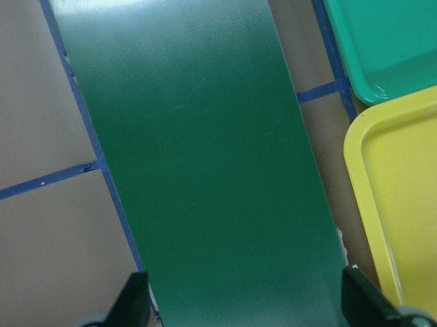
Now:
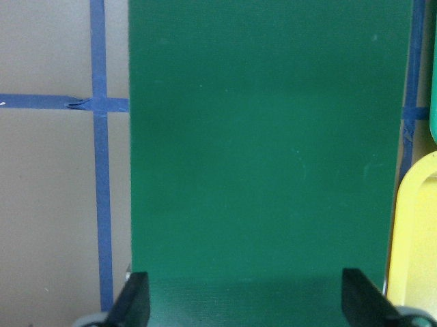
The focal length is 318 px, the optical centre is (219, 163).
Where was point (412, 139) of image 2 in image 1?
[352, 104]
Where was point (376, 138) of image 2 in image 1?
[285, 126]
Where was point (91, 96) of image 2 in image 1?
[96, 158]
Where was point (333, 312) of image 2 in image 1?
[304, 265]
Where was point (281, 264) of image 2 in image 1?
[250, 239]
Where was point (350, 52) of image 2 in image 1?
[241, 72]
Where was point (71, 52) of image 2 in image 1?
[73, 133]
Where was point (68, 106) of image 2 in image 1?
[83, 171]
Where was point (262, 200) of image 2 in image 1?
[218, 197]
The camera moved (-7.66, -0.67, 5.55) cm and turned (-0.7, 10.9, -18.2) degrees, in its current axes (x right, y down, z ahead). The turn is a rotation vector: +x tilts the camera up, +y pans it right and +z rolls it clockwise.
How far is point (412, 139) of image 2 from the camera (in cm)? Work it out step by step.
In image 1: (352, 104)
Lens distortion: small
Without the rotation = (352, 104) rotated by (0.7, -10.9, 18.2) degrees = (298, 136)
Parallax in x = 298 - 412 = -114 px
Pixels from centre = 298 - 219 = 79 px
Depth = (focal length · move right - pixels from centre · move ahead) / parallax = (318 · (-7.66) - 79 · 5.55) / (-114) = (-2435.88 - 438.45) / (-114) = -2874.33 / (-114) = 25.2 cm
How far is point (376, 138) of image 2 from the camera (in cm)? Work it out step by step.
In image 1: (285, 126)
Lens distortion: small
Without the rotation = (285, 126) rotated by (0.7, -10.9, 18.2) degrees = (233, 136)
Parallax in x = 233 - 376 = -143 px
Pixels from centre = 233 - 219 = 14 px
Depth = (focal length · move right - pixels from centre · move ahead) / parallax = (318 · (-7.66) - 14 · 5.55) / (-143) = (-2435.88 - 77.7) / (-143) = -2513.58 / (-143) = 17.6 cm
